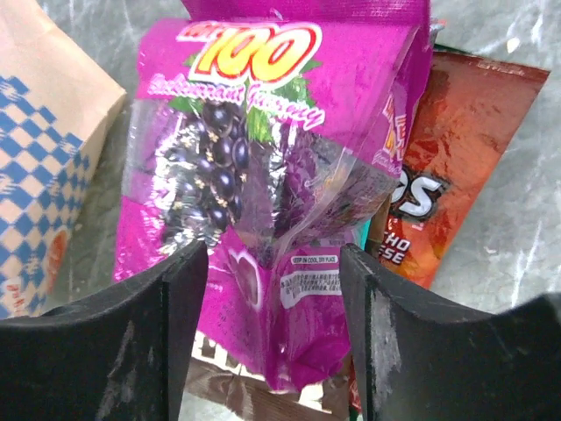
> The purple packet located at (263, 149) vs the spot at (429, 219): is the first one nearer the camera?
Yes.
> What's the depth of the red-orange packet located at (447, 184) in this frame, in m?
About 0.199 m.
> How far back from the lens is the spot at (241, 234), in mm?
About 139 mm.
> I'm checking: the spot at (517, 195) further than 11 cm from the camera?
Yes.
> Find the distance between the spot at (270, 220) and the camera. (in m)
About 0.126 m.
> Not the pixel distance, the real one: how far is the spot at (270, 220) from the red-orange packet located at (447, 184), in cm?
About 12.4 cm.
